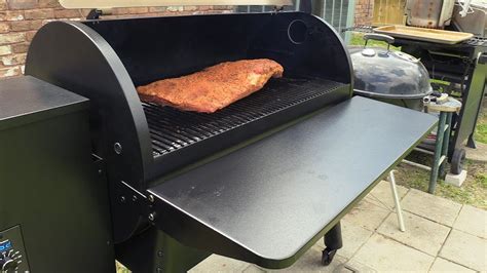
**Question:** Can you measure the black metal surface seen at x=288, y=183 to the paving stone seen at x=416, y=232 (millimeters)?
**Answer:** Best guess: 1515 millimeters.

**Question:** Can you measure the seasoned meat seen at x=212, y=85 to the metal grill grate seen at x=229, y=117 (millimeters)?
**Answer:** Best guess: 175 millimeters.

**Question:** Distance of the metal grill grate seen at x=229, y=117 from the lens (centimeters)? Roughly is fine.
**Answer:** It's roughly 144 centimeters from the lens.

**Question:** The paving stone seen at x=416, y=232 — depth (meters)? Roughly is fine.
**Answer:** Looks like 2.50 meters.

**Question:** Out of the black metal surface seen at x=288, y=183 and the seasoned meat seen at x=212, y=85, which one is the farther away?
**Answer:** The seasoned meat, by depth.

